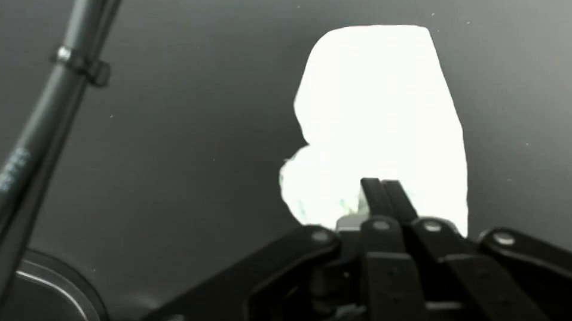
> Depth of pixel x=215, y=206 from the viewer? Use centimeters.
Estimated at 35.9 centimeters.
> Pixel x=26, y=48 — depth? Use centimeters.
Around 33.9 centimeters.
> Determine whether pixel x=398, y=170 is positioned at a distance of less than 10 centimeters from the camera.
No
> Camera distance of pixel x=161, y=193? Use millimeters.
Pixel x=161, y=193 sits about 363 millimeters away.
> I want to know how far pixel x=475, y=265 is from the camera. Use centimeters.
I'd say 10.0 centimeters.
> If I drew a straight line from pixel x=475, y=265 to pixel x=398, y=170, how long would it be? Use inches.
Estimated: 3.5 inches.
